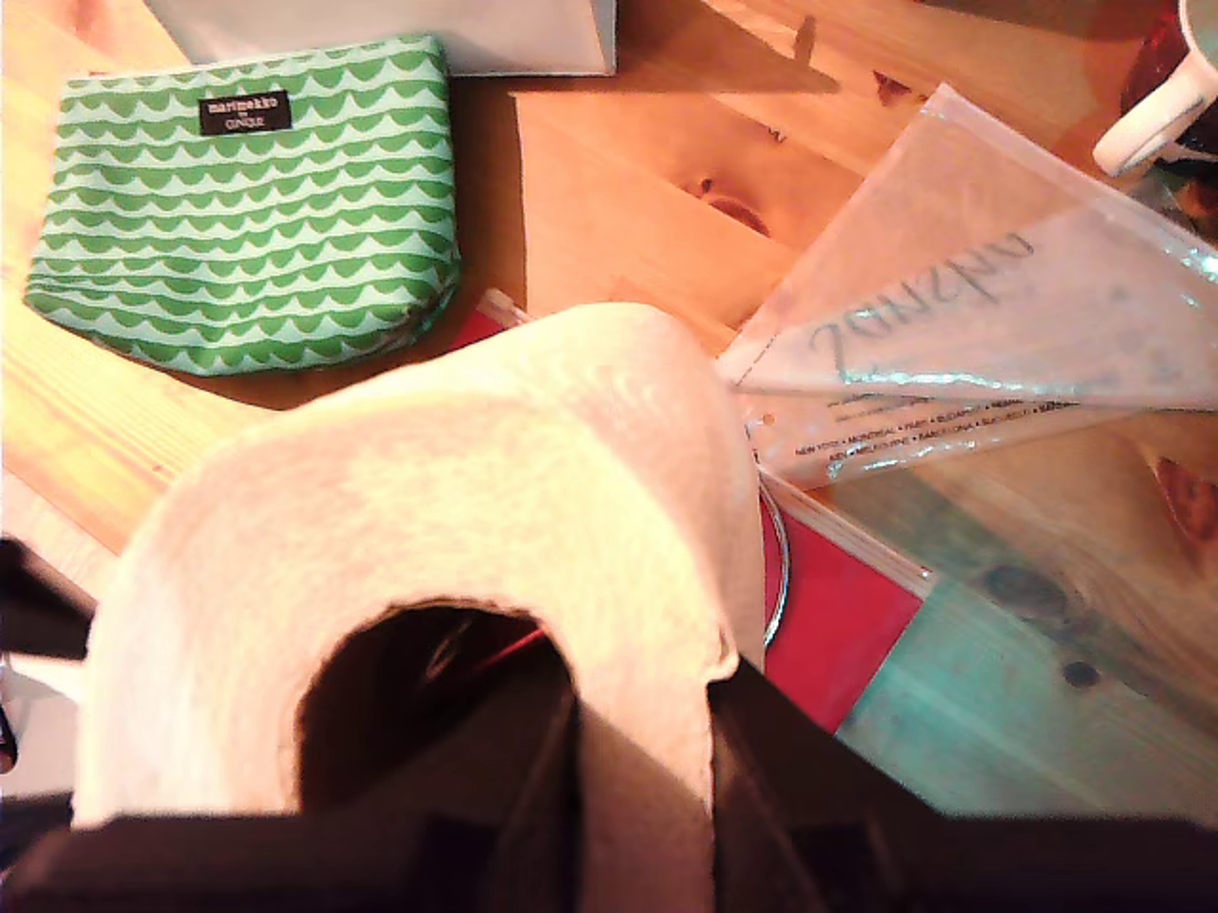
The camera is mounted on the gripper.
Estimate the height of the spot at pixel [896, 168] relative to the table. Its height is 0.0 cm.
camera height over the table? The camera is at 41.3 cm.
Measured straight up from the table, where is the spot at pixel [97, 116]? It's 3.6 cm up.
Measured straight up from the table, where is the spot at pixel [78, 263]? It's 4.0 cm up.
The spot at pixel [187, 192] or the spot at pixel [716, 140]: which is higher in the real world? The spot at pixel [187, 192] is higher.
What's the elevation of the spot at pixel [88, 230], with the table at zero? It's 3.7 cm up.
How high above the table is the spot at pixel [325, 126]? Its height is 3.6 cm.
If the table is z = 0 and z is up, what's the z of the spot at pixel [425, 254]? Its height is 4.3 cm.
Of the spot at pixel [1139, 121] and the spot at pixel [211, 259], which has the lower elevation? It's the spot at pixel [211, 259].
